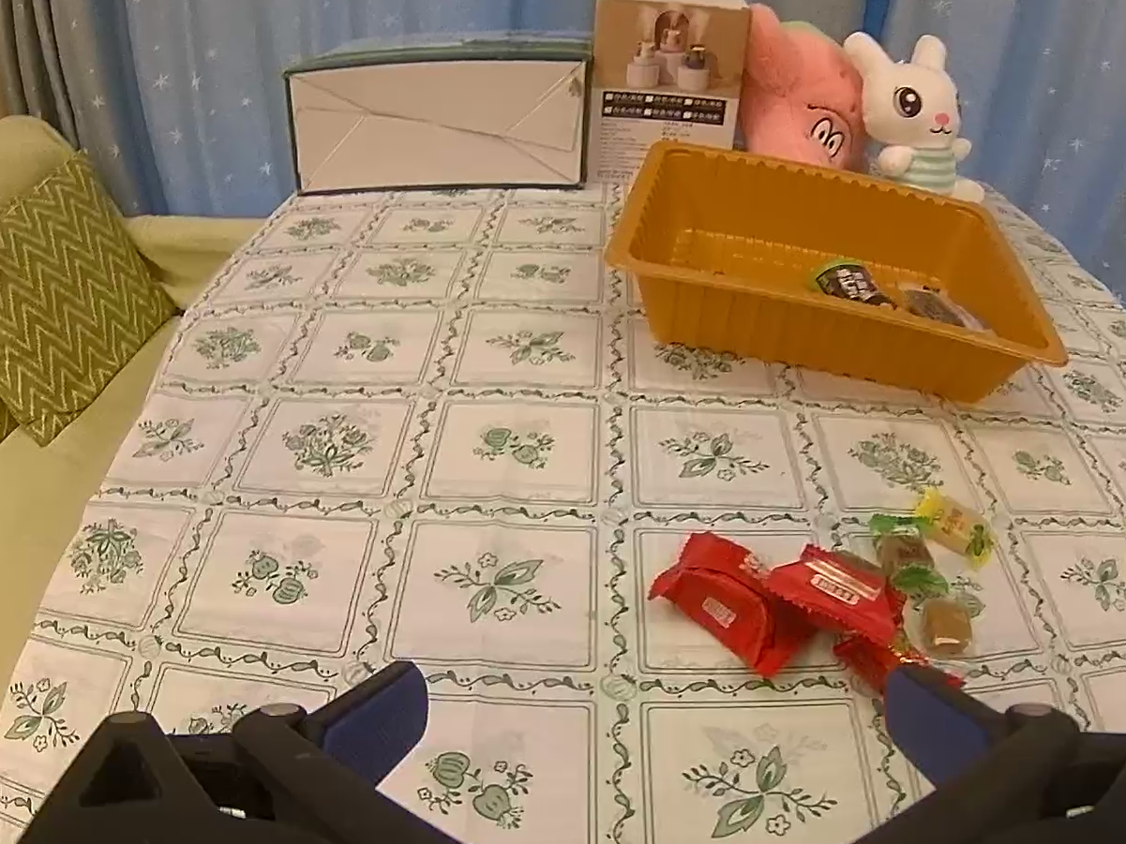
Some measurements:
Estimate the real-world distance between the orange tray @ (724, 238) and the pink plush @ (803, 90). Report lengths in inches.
7.7 inches
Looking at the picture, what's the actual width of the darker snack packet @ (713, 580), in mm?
34 millimetres
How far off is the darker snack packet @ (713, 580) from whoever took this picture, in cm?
26.2 centimetres
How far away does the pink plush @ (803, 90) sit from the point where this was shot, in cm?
55.0 centimetres
